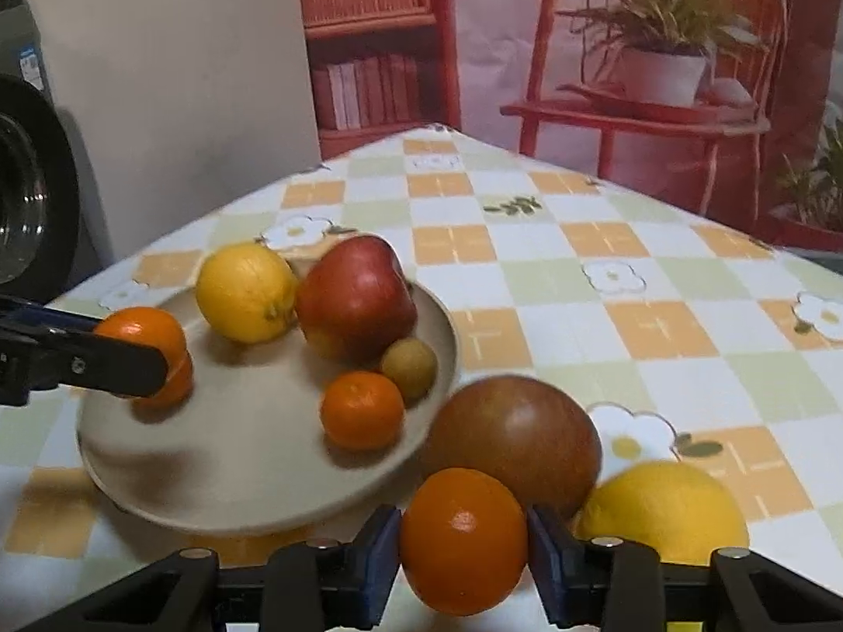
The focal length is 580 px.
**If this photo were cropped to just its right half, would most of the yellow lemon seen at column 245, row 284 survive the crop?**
No

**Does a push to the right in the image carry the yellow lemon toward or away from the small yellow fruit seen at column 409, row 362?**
Toward

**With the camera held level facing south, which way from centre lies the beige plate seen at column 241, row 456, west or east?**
East

